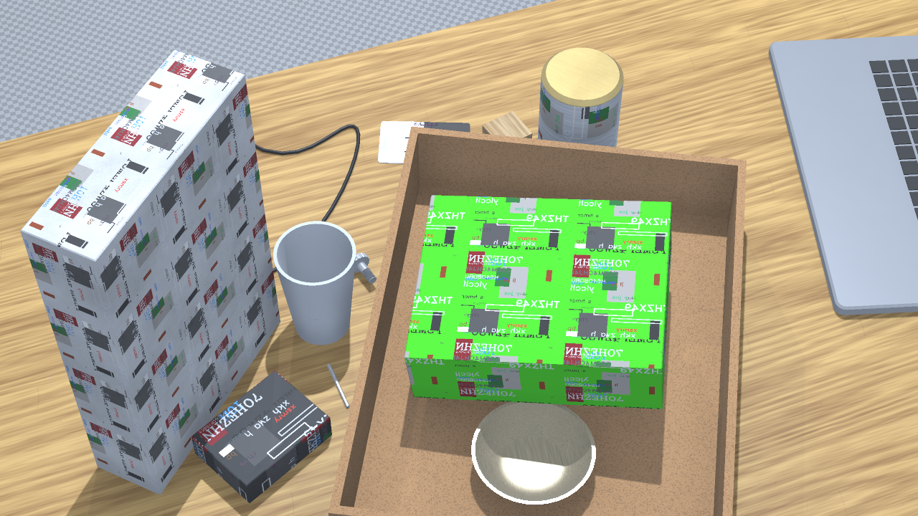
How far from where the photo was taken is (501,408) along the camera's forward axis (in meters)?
1.348

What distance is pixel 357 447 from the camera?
1.303 m

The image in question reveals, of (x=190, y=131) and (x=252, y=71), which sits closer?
(x=190, y=131)

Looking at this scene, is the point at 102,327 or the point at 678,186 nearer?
the point at 102,327

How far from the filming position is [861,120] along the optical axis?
1572mm

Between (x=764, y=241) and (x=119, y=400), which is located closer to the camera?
(x=119, y=400)

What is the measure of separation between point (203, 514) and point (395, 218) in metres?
0.298

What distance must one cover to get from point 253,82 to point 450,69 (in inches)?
7.64

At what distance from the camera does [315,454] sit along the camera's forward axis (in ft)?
4.444

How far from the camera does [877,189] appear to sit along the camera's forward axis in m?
1.518

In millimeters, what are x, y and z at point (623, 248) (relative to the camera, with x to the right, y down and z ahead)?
(136, -8, 1359)

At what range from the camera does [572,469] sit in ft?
4.374

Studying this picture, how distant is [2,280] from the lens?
146.7 centimetres

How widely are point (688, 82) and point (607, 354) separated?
1.382 feet

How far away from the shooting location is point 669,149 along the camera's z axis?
5.136 ft

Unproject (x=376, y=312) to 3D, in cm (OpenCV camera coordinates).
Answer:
(-6.8, 4.4, 135.2)

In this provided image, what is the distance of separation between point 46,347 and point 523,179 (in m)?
0.448
